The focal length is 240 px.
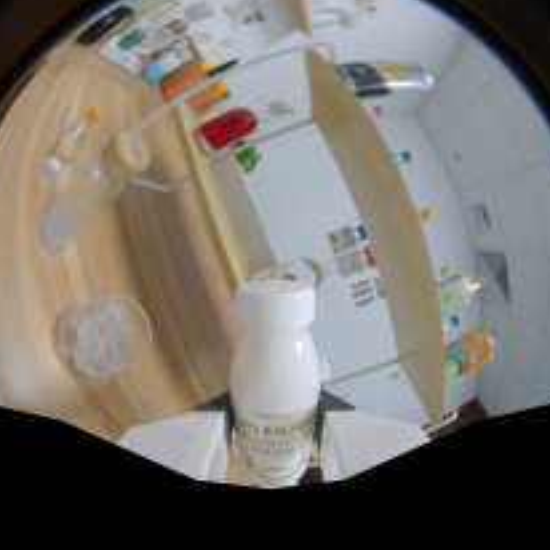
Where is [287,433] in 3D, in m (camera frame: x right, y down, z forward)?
(0.006, 0.074, 0.090)

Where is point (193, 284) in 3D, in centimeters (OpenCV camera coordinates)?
(-15.3, 1.7, 42.2)

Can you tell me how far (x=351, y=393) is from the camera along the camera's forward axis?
2.125m

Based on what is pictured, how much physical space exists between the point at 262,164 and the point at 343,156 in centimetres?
191.6

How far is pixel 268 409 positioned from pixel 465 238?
257.2 cm

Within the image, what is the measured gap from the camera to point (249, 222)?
0.321 meters

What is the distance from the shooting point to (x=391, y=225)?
223 mm

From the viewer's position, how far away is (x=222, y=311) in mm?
497

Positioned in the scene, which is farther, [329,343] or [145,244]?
[329,343]

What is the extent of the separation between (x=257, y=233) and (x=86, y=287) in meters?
0.245

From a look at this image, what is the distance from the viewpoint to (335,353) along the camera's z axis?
2100mm

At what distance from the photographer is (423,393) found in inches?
9.43

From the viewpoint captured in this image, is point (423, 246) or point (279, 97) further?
point (279, 97)

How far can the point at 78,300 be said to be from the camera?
0.179m

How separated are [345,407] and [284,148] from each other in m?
2.220

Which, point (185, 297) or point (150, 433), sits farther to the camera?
point (185, 297)

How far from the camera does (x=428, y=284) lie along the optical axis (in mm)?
175

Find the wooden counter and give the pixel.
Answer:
(25, 246)
